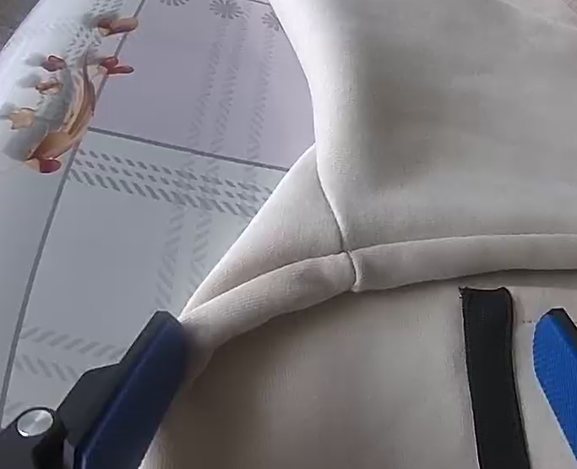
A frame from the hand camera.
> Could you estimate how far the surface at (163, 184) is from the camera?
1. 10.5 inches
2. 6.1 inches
2. 6.1 inches
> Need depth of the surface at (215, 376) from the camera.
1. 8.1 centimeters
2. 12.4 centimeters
2. 12.4 centimeters
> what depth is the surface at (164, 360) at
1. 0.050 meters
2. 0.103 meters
2. 0.103 meters
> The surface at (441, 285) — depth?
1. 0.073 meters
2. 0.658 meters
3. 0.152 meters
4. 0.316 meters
3. 0.152 meters
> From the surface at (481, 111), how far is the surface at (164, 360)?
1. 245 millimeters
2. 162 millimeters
2. 162 millimeters
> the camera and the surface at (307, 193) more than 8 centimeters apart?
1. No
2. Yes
2. Yes
